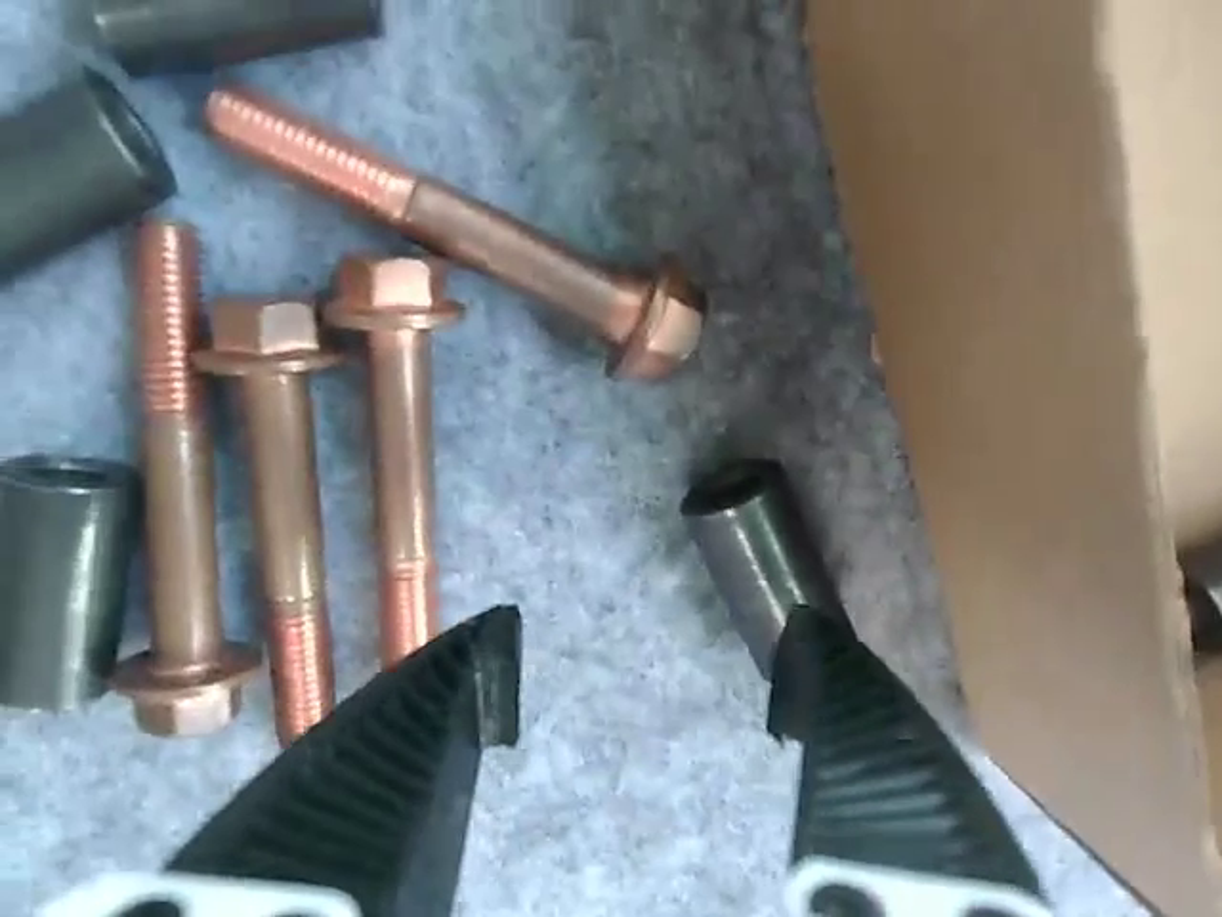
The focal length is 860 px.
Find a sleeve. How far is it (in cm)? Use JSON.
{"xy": [749, 551], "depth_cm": 14.2}
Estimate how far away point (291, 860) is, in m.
0.08
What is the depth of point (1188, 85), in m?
0.15
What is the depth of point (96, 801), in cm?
14.3
